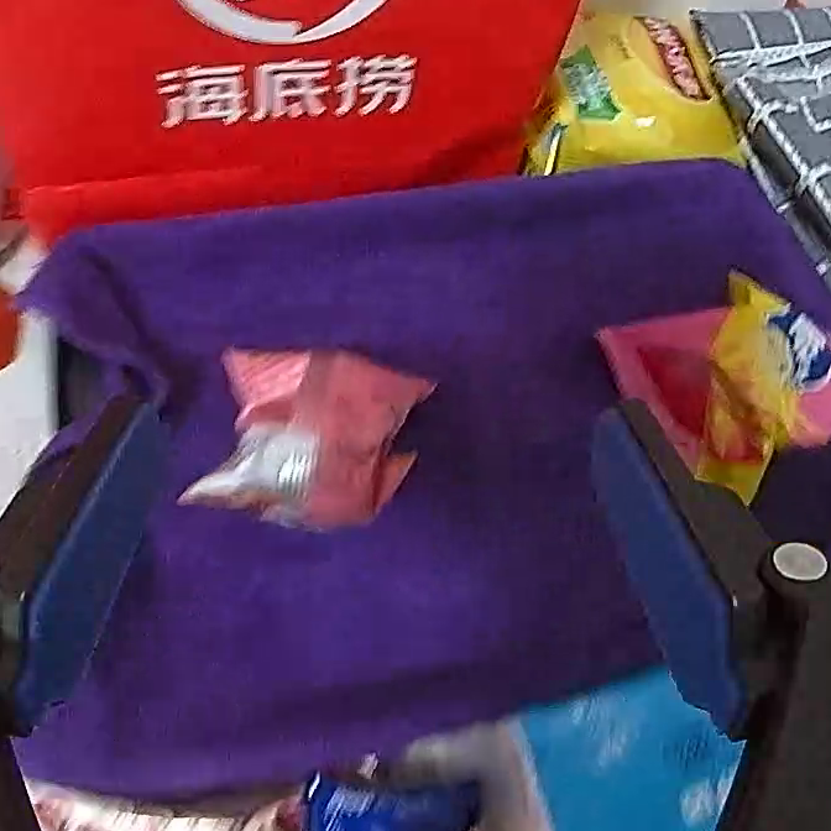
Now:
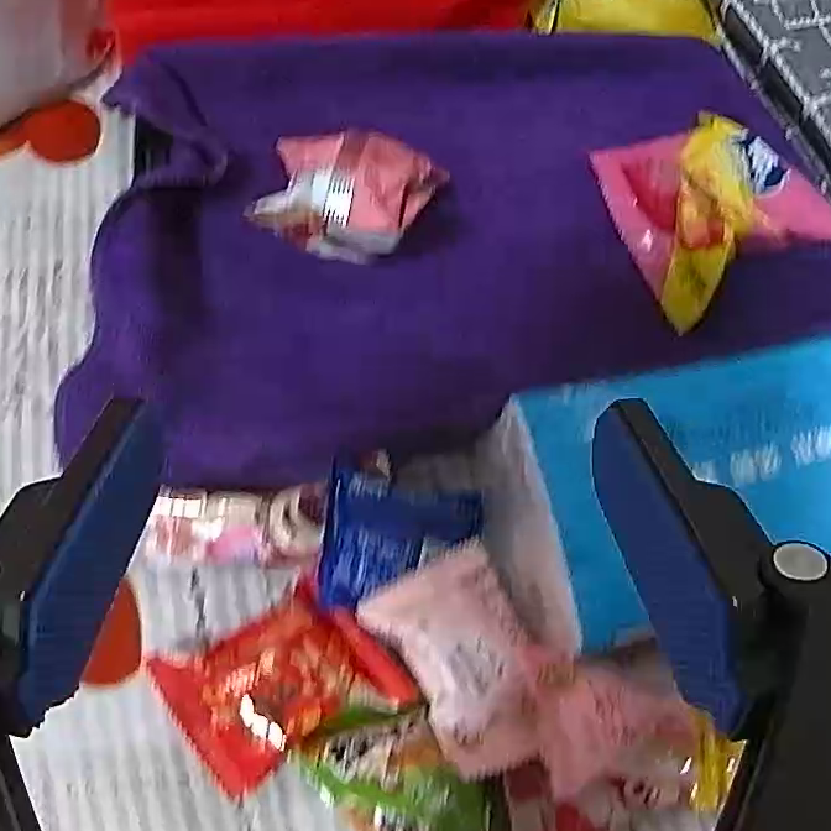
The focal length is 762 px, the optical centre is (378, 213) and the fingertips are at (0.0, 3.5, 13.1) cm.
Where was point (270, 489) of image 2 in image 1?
[241, 811]
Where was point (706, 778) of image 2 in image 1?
out of view
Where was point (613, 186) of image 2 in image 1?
[629, 372]
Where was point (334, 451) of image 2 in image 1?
[312, 763]
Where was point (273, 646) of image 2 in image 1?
out of view
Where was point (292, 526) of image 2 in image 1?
out of view
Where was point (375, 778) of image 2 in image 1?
out of view
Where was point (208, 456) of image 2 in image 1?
[168, 775]
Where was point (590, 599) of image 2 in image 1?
out of view
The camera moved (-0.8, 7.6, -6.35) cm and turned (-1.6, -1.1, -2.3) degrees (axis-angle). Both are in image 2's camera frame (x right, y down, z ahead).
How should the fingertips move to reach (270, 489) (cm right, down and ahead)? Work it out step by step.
Same point in image 1: (241, 811)
Lens distortion: too large to triangulate
Depth ≈ 23.9 cm
Right of the camera ≈ -3.6 cm
Down from the camera ≈ 9.1 cm
Offset = (right, down, depth) − fingertips = (-3.6, 9.1, 23.9) − (0.0, 3.5, 13.1) = (-3.6, 5.6, 10.8) cm
Between the fingers? no
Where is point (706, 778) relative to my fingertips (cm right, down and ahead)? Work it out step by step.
Same point in image 1: out of view, so can't triangulate
Depth ≈ 17.8 cm
Right of the camera ≈ 10.6 cm
Down from the camera ≈ 18.2 cm
Offset = (right, down, depth) − fingertips = (10.6, 18.2, 17.8) − (0.0, 3.5, 13.1) = (10.6, 14.7, 4.7) cm
Between the fingers? no
